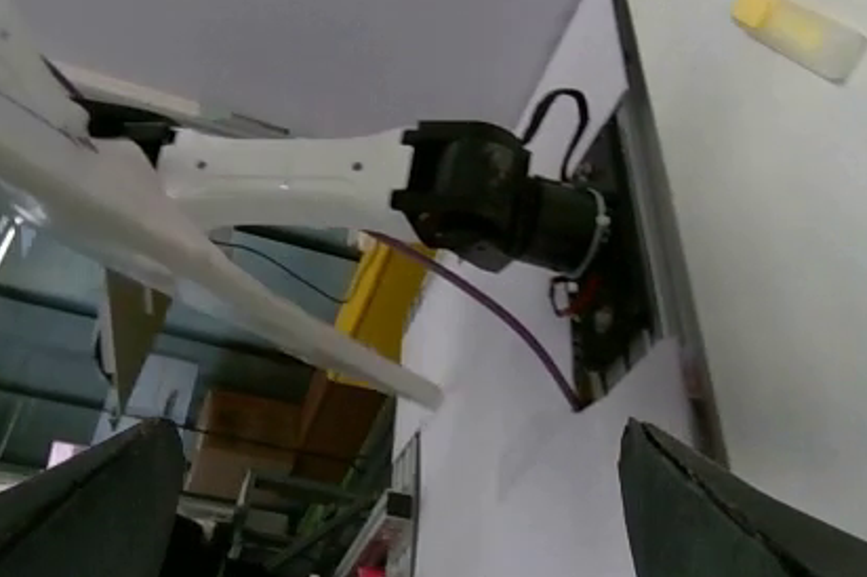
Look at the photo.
| end effector approach distance the yellow highlighter | 11.0 inches |
| the yellow highlighter horizontal offset from tool tip | right 7.5 inches |
